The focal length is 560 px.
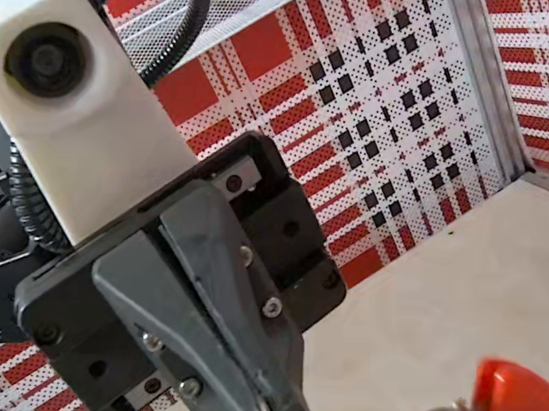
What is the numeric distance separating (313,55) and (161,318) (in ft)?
2.177

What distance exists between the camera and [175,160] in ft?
0.631

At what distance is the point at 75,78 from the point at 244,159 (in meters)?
0.066

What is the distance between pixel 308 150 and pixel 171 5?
0.262m

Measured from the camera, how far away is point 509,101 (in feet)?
2.755

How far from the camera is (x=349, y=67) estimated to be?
2.588 ft

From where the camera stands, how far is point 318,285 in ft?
0.690

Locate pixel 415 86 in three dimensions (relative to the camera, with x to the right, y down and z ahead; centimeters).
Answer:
(21.0, -16.3, 82.3)

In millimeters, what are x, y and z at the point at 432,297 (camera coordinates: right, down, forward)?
(205, 112, 710)

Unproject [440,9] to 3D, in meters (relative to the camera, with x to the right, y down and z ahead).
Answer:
(0.239, -0.261, 0.799)

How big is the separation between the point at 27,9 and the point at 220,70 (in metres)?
0.621

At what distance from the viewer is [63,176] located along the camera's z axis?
0.564 ft

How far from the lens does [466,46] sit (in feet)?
2.660

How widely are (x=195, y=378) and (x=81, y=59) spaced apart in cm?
9.2

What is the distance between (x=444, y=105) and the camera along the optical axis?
844 millimetres

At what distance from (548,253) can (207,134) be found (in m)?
0.459

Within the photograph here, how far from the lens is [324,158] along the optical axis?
0.817 m

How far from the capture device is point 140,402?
0.682 ft
